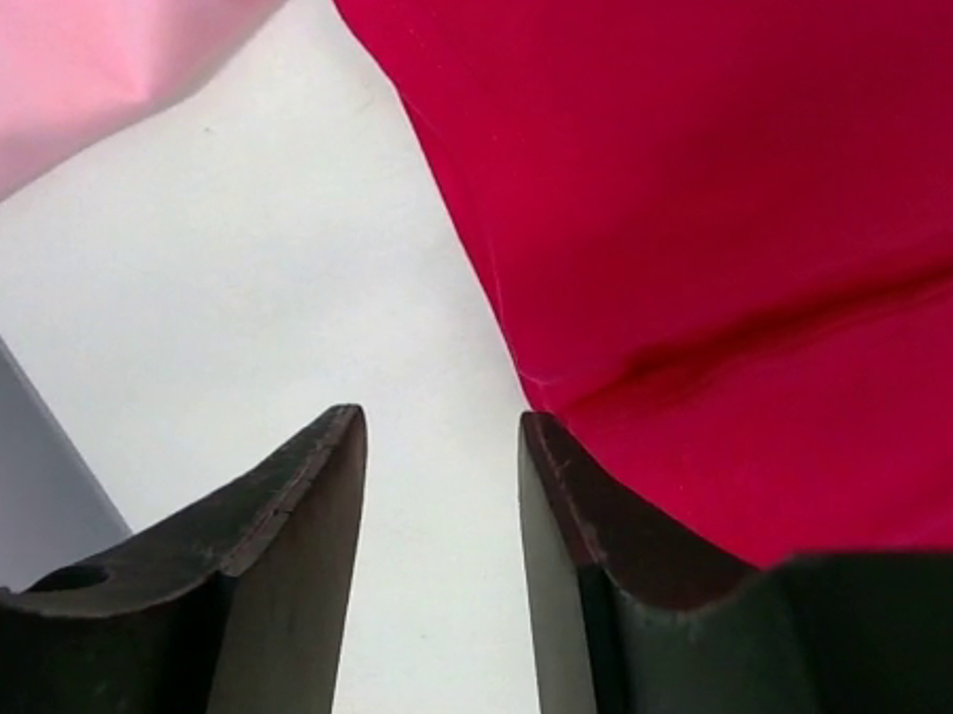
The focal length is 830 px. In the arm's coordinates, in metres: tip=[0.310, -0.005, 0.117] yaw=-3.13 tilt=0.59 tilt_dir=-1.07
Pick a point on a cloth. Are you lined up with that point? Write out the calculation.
Cloth: pixel (778, 89)
Going straight down, the gripper lands at: (552, 275)
Offset right in the image ≈ 0.053 m
Offset up in the image ≈ 0.052 m
Image right, in the arm's axes = (cos(yaw), sin(yaw)) = (cos(-3.13), sin(-3.13)) = (-1.000, -0.012)
Image up, in the arm's axes = (-sin(yaw), cos(yaw)) = (0.012, -1.000)
Move = offset right × image right + offset up × image up = 0.053 × (-1.000, -0.012) + 0.052 × (0.012, -1.000) = (-0.052, -0.053) m
Target = tip + move = (0.310, -0.005) + (-0.052, -0.053) = (0.258, -0.058) m
Length of the move = √((-0.052)² + (-0.053)²) = 0.074 m
Lined up (within 0.02 m)? 0.074 ≥ 0.02, so no
